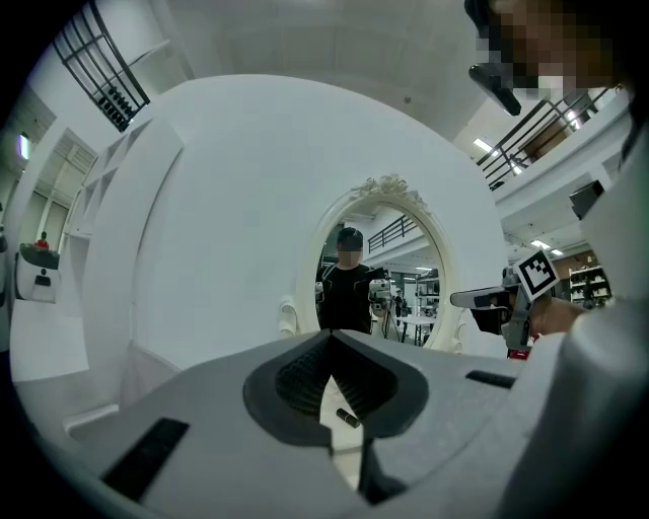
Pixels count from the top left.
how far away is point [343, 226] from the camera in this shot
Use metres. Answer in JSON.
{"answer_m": 0.457}

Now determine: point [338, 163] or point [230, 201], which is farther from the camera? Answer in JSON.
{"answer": "point [338, 163]"}

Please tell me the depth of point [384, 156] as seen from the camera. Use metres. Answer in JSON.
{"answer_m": 0.558}

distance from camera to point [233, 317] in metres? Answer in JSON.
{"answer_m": 0.388}

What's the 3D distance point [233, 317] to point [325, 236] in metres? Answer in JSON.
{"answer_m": 0.354}

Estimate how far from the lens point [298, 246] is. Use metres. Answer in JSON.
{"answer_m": 0.431}

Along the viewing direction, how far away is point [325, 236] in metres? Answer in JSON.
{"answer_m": 0.415}

